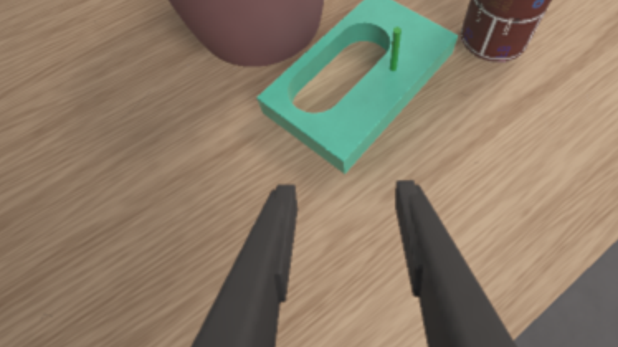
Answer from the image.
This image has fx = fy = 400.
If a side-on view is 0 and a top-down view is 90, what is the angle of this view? Approx. 65°.
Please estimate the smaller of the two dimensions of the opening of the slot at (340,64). Approx. 4.0 cm.
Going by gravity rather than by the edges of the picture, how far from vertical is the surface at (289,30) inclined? Approx. 7°.
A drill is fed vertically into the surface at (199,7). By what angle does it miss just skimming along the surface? Approx. 2°.
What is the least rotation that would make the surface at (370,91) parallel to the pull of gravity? Approx. 90°.
